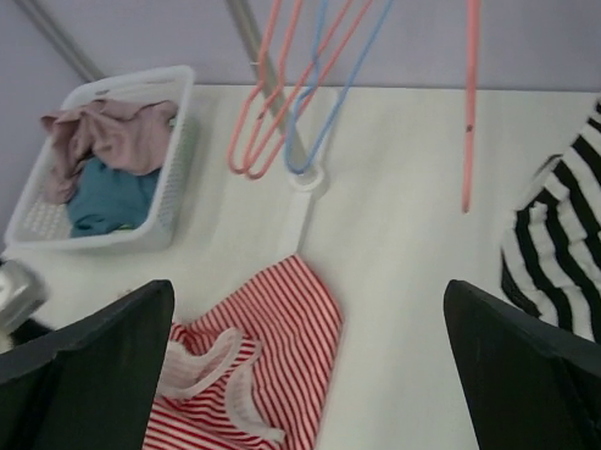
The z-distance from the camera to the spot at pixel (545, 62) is sixty-seven centimetres.
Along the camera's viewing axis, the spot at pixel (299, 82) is eighty-six centimetres out.
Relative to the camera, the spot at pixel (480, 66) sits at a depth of seventy-one centimetres.
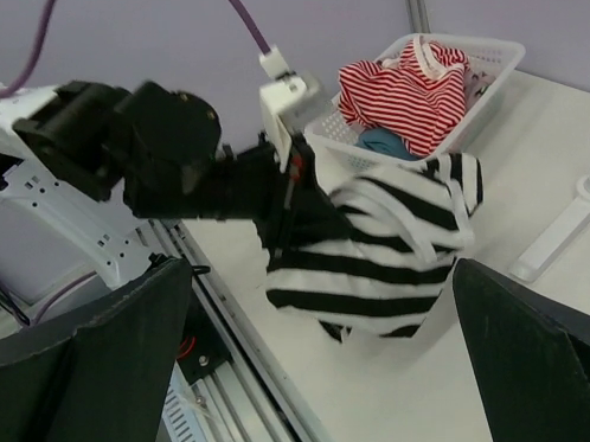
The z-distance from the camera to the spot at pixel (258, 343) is sixty-eight centimetres.
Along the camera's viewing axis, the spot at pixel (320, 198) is forty centimetres out.
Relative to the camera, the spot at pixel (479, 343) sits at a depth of twelve centimetres.
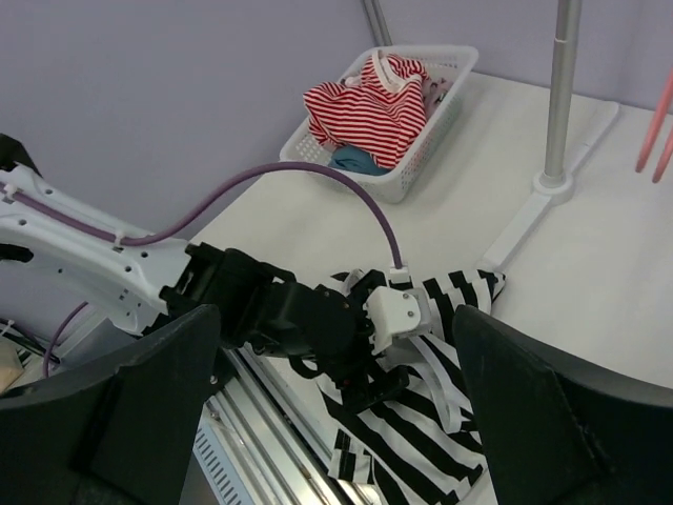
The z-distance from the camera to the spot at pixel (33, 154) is sixty-eight centimetres.
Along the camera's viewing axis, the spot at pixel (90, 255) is thirty-five centimetres out.
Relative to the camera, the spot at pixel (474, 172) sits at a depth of seventy-one centimetres.
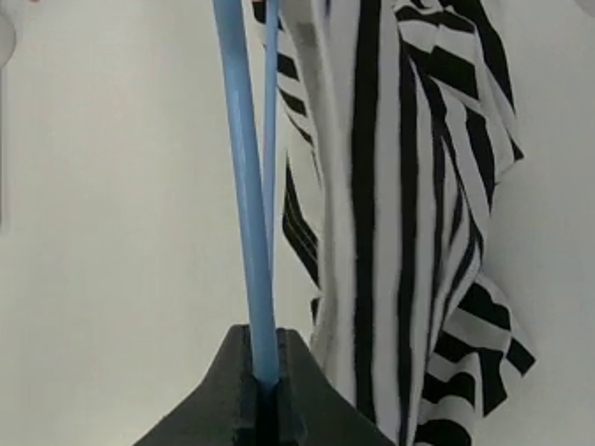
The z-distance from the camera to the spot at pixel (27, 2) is sixty-one centimetres.
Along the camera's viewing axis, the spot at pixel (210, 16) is fifty-eight centimetres out.
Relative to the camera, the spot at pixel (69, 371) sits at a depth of fifty-two centimetres.
